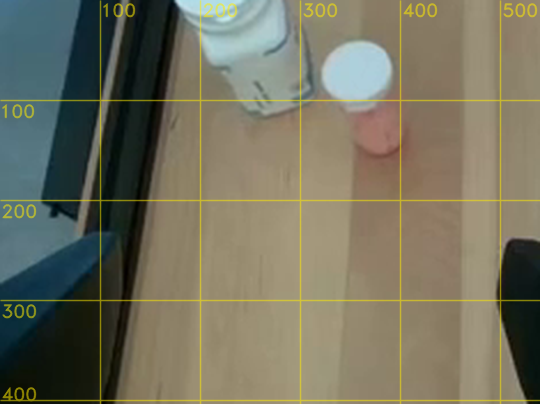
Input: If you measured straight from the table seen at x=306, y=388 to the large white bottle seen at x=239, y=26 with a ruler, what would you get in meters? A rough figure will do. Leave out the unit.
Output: 0.15
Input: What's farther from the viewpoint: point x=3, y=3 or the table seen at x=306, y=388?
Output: point x=3, y=3
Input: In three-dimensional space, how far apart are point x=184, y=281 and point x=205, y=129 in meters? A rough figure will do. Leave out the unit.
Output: 0.08
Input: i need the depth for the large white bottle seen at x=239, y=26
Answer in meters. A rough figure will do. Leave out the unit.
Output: 0.29
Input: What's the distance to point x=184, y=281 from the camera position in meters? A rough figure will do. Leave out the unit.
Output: 0.34
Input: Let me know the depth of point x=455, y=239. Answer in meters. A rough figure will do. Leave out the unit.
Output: 0.31
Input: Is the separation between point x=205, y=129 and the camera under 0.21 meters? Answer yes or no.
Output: No
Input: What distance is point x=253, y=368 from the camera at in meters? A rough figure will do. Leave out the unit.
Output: 0.32
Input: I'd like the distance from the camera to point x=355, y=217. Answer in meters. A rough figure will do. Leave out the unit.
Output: 0.33
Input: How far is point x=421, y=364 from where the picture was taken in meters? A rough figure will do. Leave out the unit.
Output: 0.30
